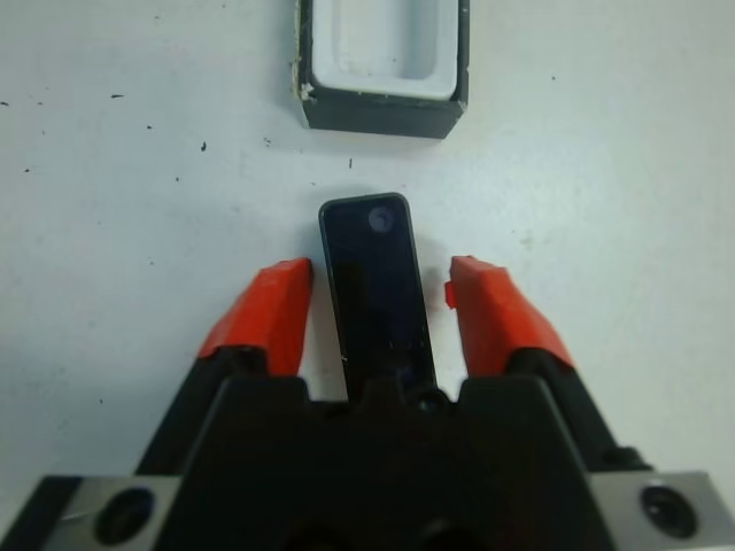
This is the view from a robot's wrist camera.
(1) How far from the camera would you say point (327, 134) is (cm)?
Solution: 11.5
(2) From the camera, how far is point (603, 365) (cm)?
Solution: 13.2
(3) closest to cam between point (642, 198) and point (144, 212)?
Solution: point (144, 212)
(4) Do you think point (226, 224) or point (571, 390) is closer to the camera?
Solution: point (571, 390)
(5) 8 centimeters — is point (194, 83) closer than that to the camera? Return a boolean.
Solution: false
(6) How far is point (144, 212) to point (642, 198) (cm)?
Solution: 17.9
